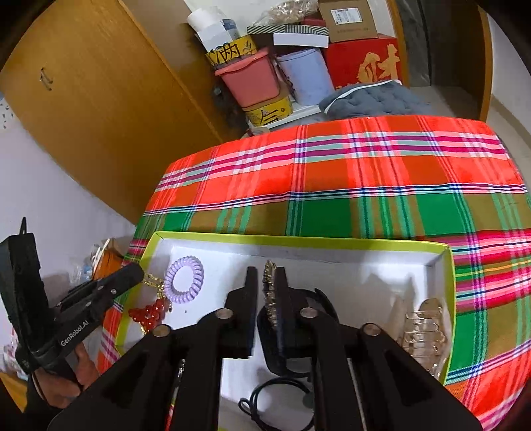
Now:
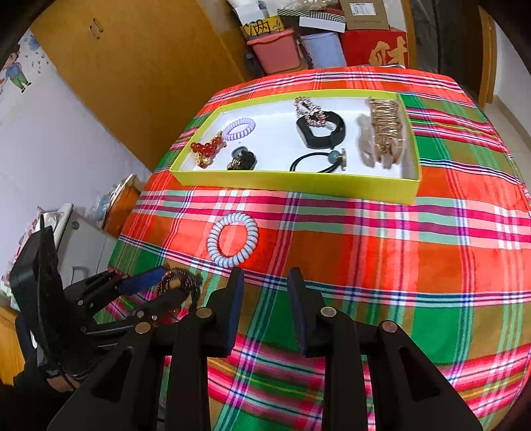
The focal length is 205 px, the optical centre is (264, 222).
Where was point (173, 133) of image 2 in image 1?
[146, 188]
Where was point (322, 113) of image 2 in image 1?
hidden
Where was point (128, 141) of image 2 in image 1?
[103, 195]
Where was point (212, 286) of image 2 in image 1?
out of view
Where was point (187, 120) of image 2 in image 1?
[157, 174]
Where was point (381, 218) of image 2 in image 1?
out of view
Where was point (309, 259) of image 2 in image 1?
out of view
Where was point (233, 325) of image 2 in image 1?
on the gripper
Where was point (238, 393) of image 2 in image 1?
out of view
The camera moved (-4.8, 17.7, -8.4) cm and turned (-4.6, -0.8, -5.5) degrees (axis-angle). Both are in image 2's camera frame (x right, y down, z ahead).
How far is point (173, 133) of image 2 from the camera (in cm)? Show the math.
Match in image 1: (146, 188)
Lens distortion: too large to triangulate
Estimated depth ~ 88.7 cm
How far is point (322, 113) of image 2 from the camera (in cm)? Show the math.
Match in image 1: hidden, so can't triangulate
Estimated depth ~ 20.9 cm
